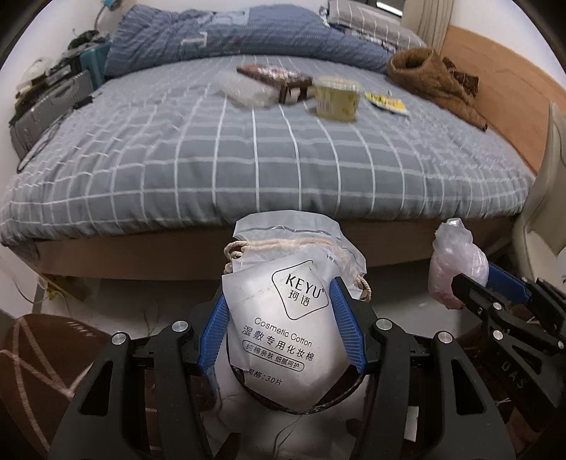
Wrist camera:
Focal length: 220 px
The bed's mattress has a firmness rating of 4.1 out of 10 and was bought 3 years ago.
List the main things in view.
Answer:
Bed, plastic bags, cup, box, yellow packet, pillows, robot gripper
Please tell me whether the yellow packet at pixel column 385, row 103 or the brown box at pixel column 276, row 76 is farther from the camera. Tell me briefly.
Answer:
The yellow packet, by depth.
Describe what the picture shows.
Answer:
A black gripper with blue fingers is at a plastic bag with printed text, in front of a bed with a grey checked cover that has a cup, a box and a yellow packet on it.
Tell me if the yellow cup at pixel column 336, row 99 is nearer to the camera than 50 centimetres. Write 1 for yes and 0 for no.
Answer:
1
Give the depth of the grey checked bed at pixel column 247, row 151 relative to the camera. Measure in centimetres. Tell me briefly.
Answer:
Approximately 24.2 centimetres.
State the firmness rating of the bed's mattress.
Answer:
The mattress has a firmness rating of 4.1 out of 10.
